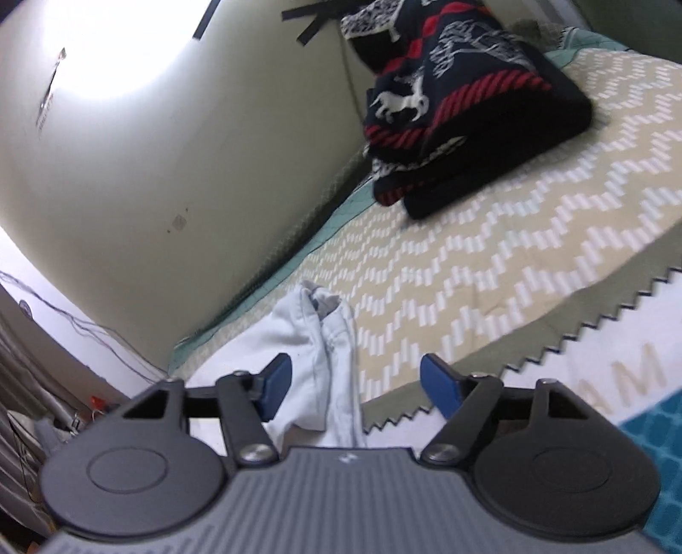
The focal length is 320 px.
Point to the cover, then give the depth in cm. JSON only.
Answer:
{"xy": [489, 255], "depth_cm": 15.7}

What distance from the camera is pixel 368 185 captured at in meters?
0.42

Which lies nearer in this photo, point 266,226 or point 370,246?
point 370,246

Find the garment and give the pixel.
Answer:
[315,353]

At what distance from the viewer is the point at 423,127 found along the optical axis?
8.58 inches

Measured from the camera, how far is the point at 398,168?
235 millimetres

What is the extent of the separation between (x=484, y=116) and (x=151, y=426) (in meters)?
0.23

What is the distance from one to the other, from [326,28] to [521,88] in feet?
1.22

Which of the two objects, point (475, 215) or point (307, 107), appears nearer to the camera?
point (475, 215)

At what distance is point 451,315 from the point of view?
155 millimetres

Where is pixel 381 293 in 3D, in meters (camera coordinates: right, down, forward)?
(0.022, 0.004, 0.220)

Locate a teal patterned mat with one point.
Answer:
(657,447)

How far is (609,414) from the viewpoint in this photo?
7.0cm

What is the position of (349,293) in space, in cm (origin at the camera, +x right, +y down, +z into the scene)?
(-0.1, 0.4, 25.9)

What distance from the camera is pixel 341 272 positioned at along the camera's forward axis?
298mm

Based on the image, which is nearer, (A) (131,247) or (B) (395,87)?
(B) (395,87)

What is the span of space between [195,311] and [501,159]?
714 millimetres

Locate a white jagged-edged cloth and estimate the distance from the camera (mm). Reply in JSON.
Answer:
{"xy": [597, 375], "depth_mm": 80}

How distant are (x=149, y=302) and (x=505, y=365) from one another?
0.81m

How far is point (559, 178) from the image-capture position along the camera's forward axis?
14.5 centimetres

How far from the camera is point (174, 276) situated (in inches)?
25.11
